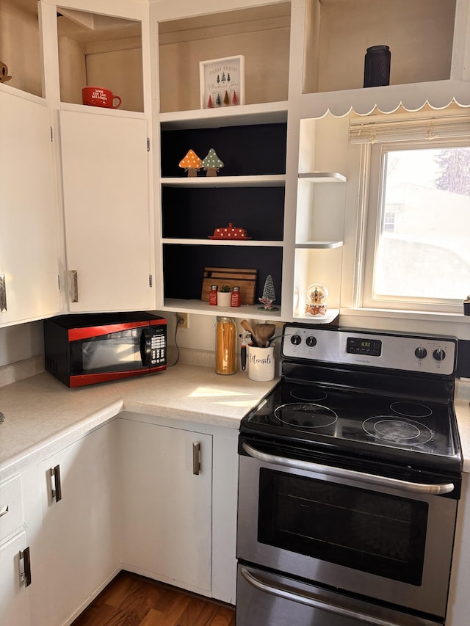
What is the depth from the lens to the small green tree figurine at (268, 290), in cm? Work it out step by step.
Edges: (268, 275), (274, 310)
Real size parallel to the image plane ≈ 15.9 cm
Size in the image = √((274 − 268)² + (310 − 275)²) = 36 px
Focal length ≈ 470 px
Depth = focal length × real size ÷ size in the image = 470 × 15.9 ÷ 36 = 207.6 cm
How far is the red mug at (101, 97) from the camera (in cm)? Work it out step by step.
Edges: (81, 95), (122, 100)
Real size parallel to the image plane ≈ 16.7 cm
Size in the image = √((122 − 81)² + (100 − 95)²) = 41 px
Depth = focal length × real size ÷ size in the image = 470 × 16.7 ÷ 41 = 191.4 cm
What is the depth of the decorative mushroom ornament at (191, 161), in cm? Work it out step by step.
Edges: (182, 159), (197, 176)
Real size parallel to the image plane ≈ 9.9 cm
Size in the image = √((197 − 182)² + (176 − 159)²) = 23 px
Depth = focal length × real size ÷ size in the image = 470 × 9.9 ÷ 23 = 202.3 cm
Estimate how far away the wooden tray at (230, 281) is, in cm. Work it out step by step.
Edges: (202, 283), (256, 287)
Real size parallel to the image plane ≈ 25.9 cm
Size in the image = √((256 − 202)² + (287 − 283)²) = 54 px
Depth = focal length × real size ÷ size in the image = 470 × 25.9 ÷ 54 = 225.4 cm
